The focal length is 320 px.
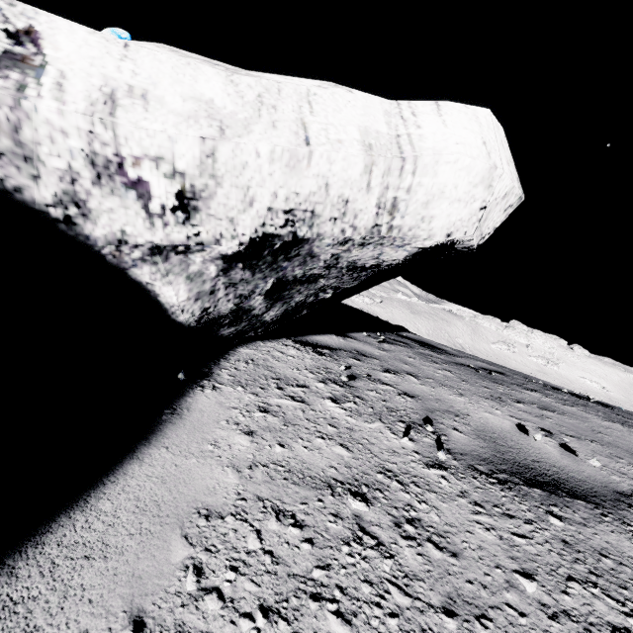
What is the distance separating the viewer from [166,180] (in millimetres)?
1693

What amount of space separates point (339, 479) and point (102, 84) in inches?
87.6

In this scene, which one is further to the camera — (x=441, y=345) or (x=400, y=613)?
(x=441, y=345)

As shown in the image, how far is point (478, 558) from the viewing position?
119 cm

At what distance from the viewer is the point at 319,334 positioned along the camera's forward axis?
4.12 m

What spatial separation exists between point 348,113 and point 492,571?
2477 mm

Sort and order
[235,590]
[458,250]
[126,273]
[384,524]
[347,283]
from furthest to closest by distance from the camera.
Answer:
[347,283] > [458,250] > [126,273] > [384,524] > [235,590]

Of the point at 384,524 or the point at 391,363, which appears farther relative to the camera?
the point at 391,363

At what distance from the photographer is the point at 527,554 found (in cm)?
126

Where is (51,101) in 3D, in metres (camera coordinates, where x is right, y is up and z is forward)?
(-1.18, 0.96, 1.42)

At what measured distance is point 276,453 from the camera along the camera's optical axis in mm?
1554

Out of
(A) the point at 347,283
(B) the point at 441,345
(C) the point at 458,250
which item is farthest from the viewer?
(B) the point at 441,345

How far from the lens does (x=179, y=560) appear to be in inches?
37.9

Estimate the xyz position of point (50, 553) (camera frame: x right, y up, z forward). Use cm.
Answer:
(-77, -69, 92)

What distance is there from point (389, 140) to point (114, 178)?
1645 mm

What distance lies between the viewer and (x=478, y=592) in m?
1.06

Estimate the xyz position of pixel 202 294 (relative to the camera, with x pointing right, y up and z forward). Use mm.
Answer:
(-802, 156, 2221)

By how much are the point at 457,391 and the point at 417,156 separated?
2127mm

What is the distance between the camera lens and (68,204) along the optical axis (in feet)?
5.28

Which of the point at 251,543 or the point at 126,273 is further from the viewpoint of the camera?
the point at 126,273

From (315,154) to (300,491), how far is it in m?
1.77

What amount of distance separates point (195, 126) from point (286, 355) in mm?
1954

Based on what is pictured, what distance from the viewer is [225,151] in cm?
170
